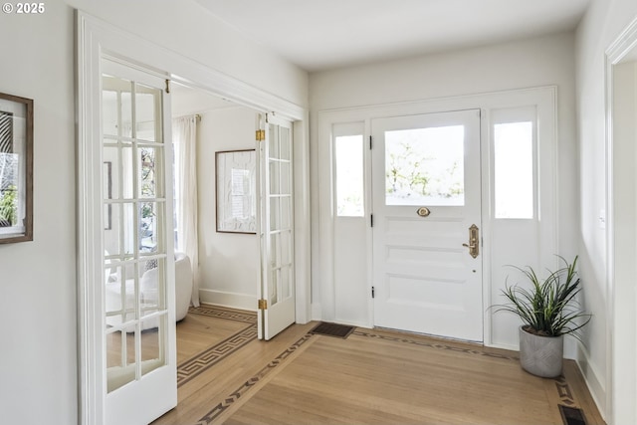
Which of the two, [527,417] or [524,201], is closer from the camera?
[527,417]

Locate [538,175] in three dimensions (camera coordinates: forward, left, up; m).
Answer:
(3.16, -1.86, 0.31)

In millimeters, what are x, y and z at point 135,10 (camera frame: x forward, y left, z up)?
(2127, 1036, 1146)

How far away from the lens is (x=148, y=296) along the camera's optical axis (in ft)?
7.60

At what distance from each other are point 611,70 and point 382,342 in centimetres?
265

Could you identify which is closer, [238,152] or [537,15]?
[537,15]

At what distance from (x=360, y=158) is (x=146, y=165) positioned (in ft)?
7.18

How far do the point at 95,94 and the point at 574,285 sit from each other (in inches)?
134

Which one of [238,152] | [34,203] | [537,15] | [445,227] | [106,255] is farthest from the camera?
[238,152]

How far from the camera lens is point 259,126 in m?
3.55

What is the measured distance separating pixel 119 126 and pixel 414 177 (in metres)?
2.54

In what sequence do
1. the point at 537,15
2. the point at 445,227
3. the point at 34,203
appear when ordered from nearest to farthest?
the point at 34,203, the point at 537,15, the point at 445,227

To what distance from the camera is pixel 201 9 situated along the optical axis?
2600mm

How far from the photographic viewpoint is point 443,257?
354 cm

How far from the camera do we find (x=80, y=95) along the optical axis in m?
1.83

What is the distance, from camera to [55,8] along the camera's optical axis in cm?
174

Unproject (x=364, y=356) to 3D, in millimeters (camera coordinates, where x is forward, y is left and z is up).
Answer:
(3180, -392, -1223)

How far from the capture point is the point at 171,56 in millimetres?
2369

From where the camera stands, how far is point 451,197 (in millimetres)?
3477

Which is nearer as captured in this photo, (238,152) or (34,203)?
(34,203)

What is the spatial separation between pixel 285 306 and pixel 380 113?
2.17 meters

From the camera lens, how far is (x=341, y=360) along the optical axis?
3.11 metres

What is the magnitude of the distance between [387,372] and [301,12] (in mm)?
2764
